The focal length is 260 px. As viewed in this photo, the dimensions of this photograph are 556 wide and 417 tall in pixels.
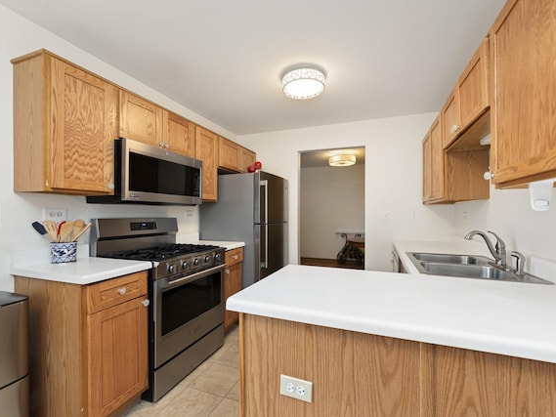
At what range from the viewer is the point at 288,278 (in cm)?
113

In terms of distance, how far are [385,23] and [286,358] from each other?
1.92m

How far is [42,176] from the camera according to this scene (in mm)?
1487

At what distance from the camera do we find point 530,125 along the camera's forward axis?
2.60ft

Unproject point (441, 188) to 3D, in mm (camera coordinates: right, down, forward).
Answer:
(1342, -160, 2036)

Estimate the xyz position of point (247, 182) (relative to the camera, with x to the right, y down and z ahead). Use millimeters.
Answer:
(-326, -291, 2852)

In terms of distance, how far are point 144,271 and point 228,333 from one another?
4.40 feet

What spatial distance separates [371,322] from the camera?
0.69 metres

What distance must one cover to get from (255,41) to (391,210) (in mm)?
2366

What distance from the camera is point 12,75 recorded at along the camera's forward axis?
1579 mm

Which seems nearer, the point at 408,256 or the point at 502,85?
the point at 502,85

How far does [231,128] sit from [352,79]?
190 cm

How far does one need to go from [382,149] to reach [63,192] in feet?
10.2

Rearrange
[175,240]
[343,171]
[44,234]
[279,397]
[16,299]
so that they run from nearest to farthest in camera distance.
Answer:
[279,397] → [16,299] → [44,234] → [175,240] → [343,171]

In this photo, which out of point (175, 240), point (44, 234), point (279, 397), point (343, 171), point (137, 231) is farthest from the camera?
point (343, 171)

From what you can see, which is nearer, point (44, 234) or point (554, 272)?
point (554, 272)

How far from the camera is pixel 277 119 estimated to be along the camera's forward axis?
3.24 m

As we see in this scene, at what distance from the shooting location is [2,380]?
4.18ft

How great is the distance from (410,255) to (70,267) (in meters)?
2.33

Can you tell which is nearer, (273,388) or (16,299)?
(273,388)

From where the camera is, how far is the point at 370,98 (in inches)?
102

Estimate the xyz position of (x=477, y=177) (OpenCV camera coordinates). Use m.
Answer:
(1.62, -0.25, 2.00)

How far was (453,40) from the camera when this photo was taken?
170 centimetres
